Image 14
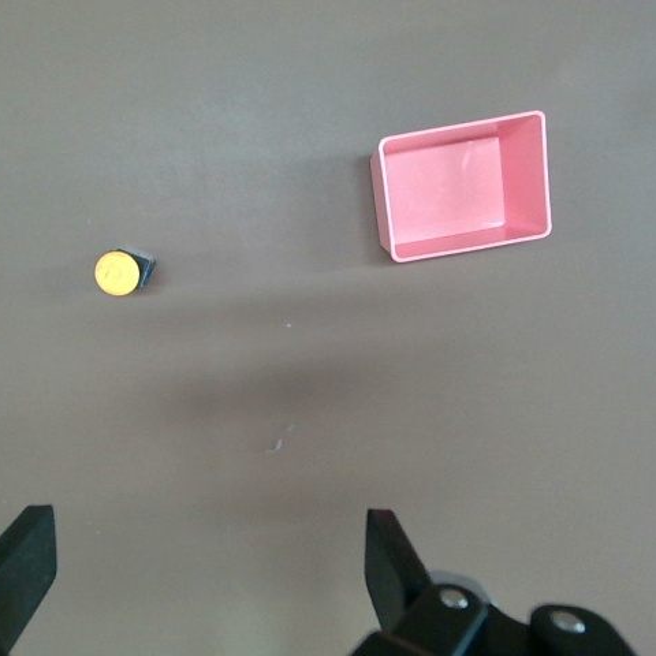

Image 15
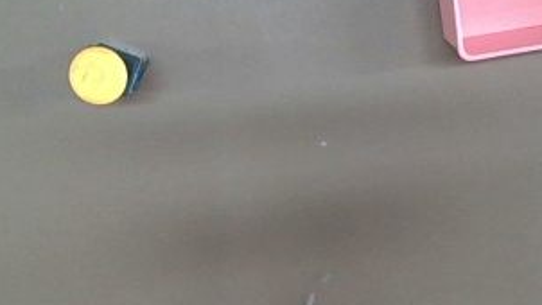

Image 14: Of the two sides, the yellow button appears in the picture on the left.
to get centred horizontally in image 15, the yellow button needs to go right.
